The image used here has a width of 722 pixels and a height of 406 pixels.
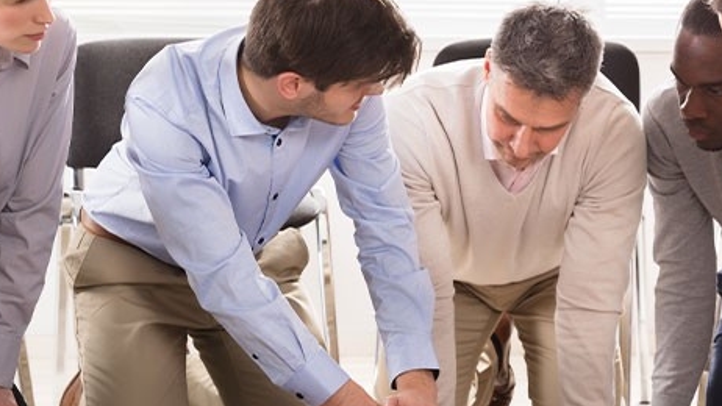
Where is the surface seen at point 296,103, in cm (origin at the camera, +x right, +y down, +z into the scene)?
(-9, -13, 202)

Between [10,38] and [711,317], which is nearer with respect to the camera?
[10,38]

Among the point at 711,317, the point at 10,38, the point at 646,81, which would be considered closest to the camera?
the point at 10,38

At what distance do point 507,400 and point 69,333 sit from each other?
1512 millimetres

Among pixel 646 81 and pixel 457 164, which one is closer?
pixel 457 164

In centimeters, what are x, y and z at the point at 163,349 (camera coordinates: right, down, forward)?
(-31, 23, 235)

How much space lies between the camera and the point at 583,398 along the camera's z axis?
7.50 ft

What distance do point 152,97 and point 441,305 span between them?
1.85ft

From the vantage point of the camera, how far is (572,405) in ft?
7.52

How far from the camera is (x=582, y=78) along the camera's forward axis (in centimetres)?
215

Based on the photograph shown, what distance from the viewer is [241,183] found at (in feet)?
7.06

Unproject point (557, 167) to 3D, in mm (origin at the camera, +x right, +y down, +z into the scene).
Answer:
(319, -57, 2438)

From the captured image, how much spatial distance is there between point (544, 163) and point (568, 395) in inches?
15.4

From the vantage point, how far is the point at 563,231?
2573mm

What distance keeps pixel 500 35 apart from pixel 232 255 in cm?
53

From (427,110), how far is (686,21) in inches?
17.8

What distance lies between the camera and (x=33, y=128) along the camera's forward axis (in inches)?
90.2

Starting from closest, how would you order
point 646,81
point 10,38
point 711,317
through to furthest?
1. point 10,38
2. point 711,317
3. point 646,81

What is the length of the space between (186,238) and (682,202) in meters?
0.89

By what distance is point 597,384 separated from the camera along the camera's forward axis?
228 centimetres

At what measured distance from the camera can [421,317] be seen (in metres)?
2.16

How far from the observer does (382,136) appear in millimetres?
2210
